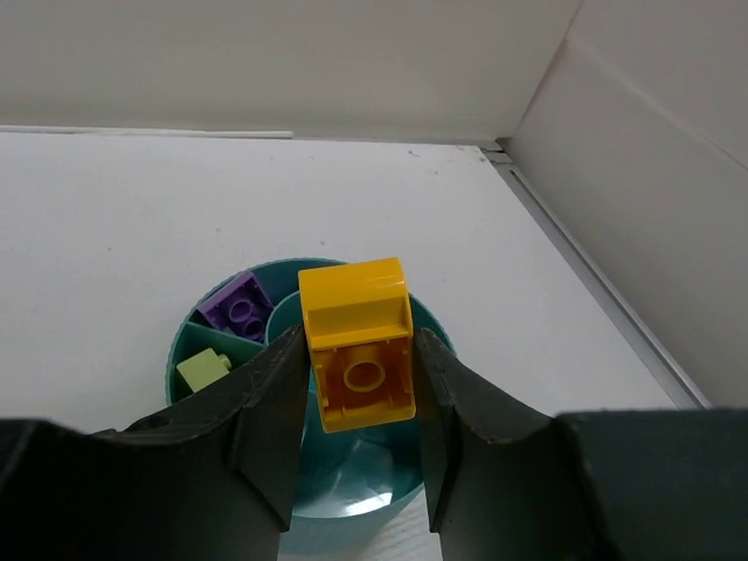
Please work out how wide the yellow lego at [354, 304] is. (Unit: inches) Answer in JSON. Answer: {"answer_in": 1.2}
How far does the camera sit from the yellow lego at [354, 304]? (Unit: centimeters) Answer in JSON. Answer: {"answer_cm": 13.4}
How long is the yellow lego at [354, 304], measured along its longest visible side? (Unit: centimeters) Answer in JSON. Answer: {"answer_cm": 5.2}
